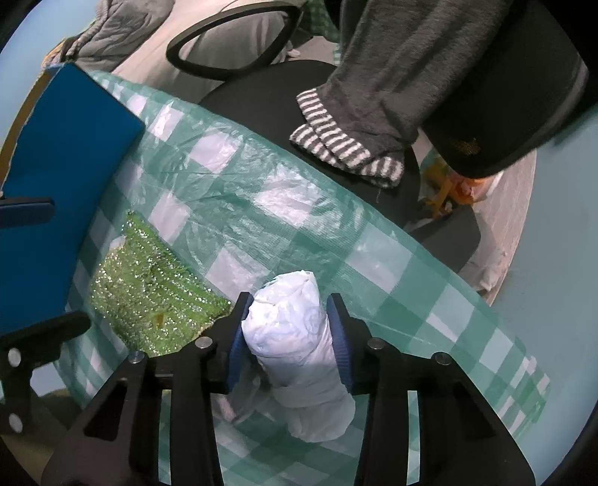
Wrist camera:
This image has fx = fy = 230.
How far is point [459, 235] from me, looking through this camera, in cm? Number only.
19.7
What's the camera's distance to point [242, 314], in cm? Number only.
9.9
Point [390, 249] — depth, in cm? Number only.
13.5
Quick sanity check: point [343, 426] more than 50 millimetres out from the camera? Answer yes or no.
Yes
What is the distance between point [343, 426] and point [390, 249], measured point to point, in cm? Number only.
10.9
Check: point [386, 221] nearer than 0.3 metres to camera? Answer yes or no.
Yes
